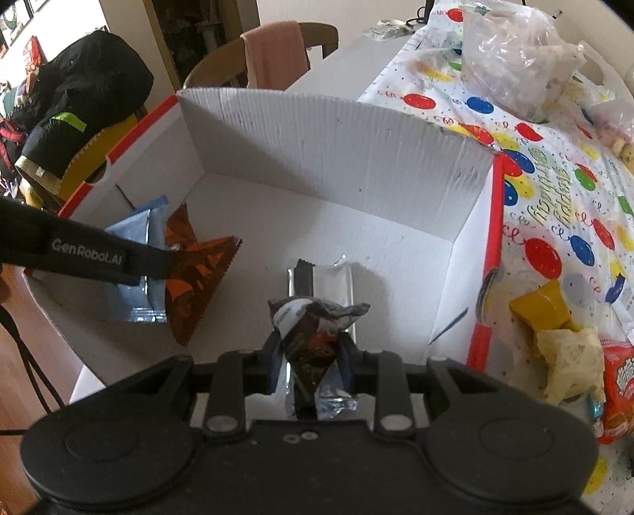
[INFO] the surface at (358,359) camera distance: 10.1 cm
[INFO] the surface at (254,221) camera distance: 26.9 cm
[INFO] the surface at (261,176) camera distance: 27.9 cm
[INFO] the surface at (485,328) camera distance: 10.7 cm
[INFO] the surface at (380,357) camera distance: 9.4 cm
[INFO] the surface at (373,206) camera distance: 25.3 cm
